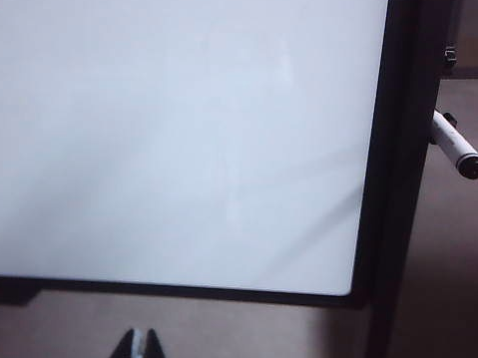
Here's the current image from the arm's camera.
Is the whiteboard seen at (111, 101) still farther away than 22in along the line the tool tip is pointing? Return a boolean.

false

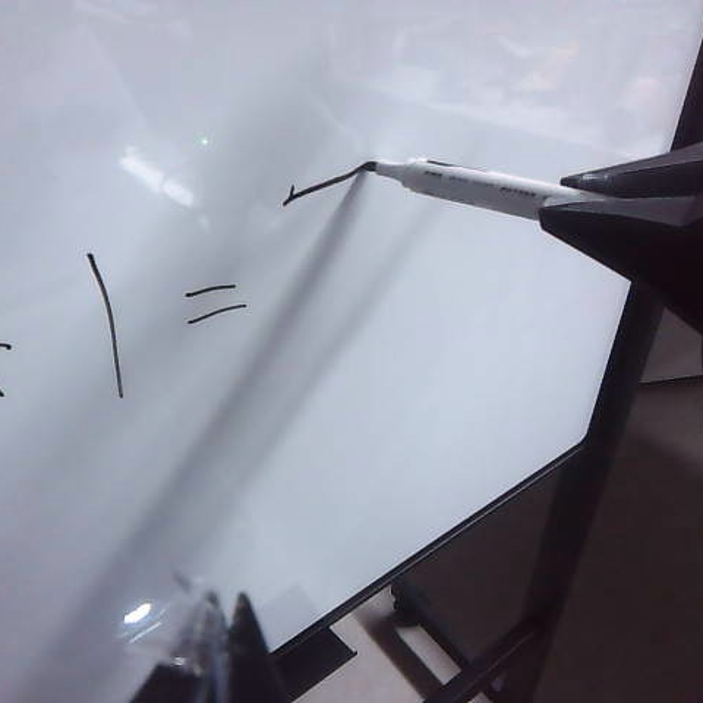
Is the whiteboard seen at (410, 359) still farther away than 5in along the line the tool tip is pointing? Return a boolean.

true

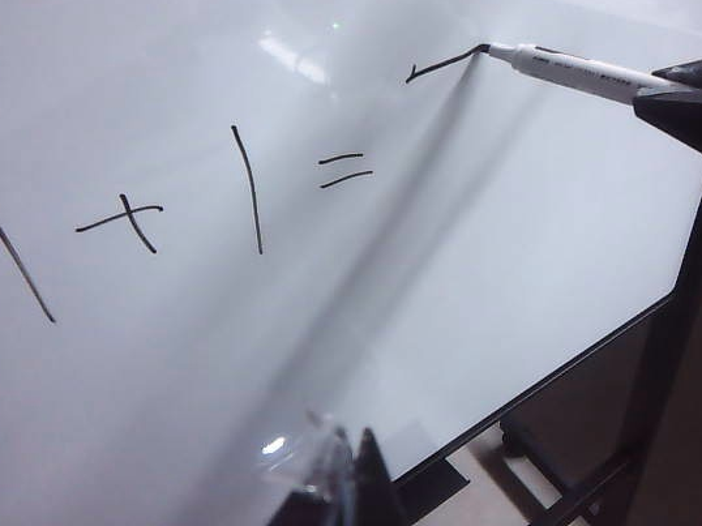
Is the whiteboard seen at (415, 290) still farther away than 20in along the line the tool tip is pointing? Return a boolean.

false

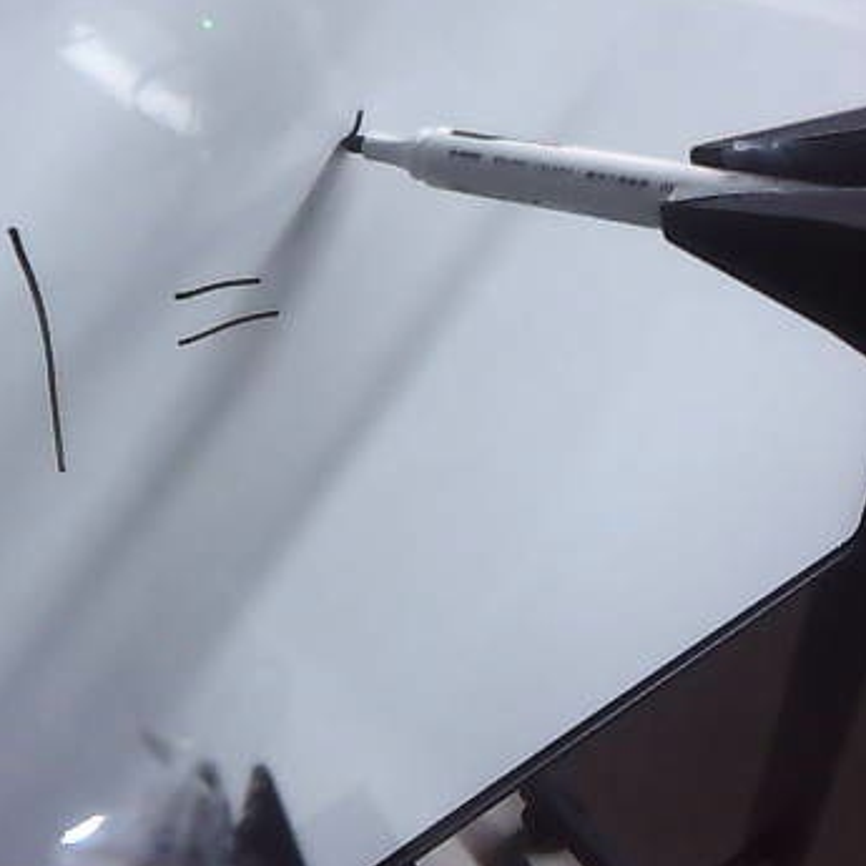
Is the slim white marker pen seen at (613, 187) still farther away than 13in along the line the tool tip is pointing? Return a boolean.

false

